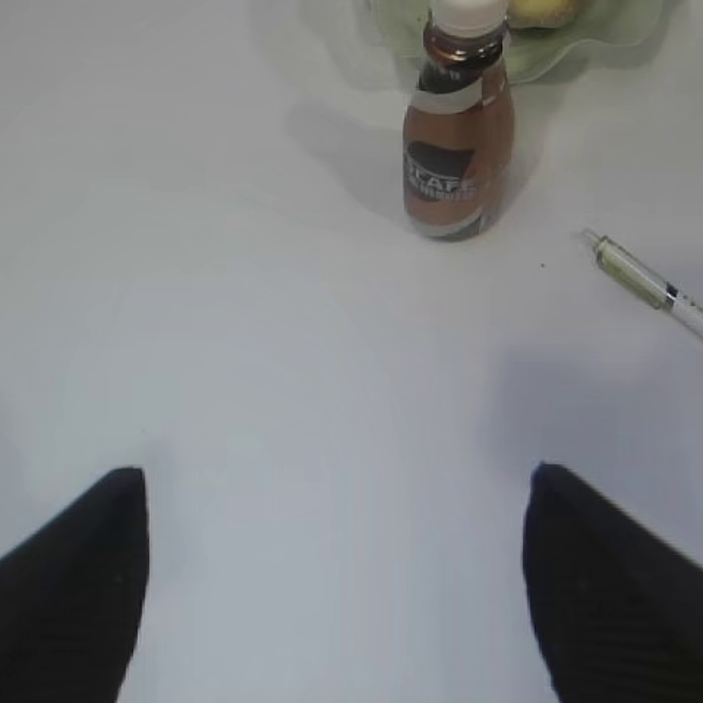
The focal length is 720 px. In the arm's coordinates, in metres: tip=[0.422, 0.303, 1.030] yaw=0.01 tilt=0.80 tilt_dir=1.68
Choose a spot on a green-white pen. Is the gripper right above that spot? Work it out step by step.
Green-white pen: pixel (615, 259)
Spot straight below the gripper: (379, 611)
Gap right in the picture ≈ 0.137 m
Gap up in the picture ≈ 0.185 m
Picture right, in the arm's axes = (cos(yaw), sin(yaw)) = (cos(0.01), sin(0.01)) = (1.000, 0.010)
Picture up, in the arm's axes = (-sin(yaw), cos(yaw)) = (-0.010, 1.000)
Move = gap right · picture right + gap up · picture up = 0.137 · (1.000, 0.010) + 0.185 · (-0.010, 1.000) = (0.135, 0.186) m
New position = tip + move = (0.422, 0.303) + (0.135, 0.186) = (0.557, 0.489) m
Length of the move = √(0.135² + 0.186²) = 0.230 m
Lined up (within 0.02 m)? 0.230 ≥ 0.02, so no
